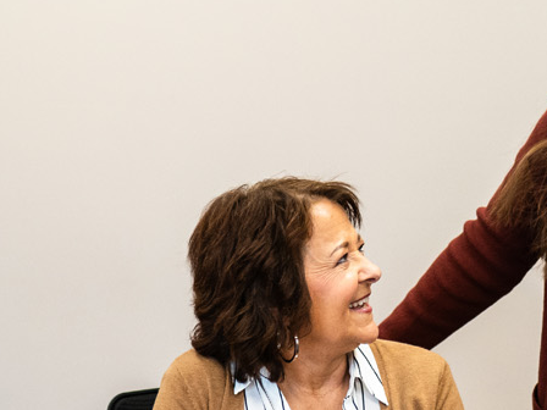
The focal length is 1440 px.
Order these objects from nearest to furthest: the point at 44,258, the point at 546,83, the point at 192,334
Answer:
1. the point at 192,334
2. the point at 546,83
3. the point at 44,258

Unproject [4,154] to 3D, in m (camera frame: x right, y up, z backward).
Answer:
(-0.69, 0.13, -3.90)

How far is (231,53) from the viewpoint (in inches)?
142

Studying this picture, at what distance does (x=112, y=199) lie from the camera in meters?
3.78

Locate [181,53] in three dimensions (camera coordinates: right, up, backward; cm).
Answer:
(-22, 38, -366)

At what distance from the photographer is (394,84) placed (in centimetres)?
343

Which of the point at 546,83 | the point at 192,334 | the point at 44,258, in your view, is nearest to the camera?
the point at 192,334

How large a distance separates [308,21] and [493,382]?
3.20ft

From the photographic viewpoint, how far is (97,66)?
12.3 ft

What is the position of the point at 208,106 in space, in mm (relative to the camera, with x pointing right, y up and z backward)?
(-157, 243, -3647)

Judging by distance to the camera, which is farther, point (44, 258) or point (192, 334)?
point (44, 258)

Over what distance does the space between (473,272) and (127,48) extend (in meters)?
1.65

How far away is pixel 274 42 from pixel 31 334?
1.04 m

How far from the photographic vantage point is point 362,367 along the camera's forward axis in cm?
213

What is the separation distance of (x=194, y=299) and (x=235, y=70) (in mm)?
1542

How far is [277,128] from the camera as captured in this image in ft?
11.8

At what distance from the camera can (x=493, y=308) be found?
3333 millimetres

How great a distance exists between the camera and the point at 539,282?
332 cm

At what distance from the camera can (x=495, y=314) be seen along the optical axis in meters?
3.35

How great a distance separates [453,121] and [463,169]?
114mm

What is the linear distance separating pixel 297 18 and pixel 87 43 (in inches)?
22.8

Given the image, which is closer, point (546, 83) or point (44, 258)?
point (546, 83)
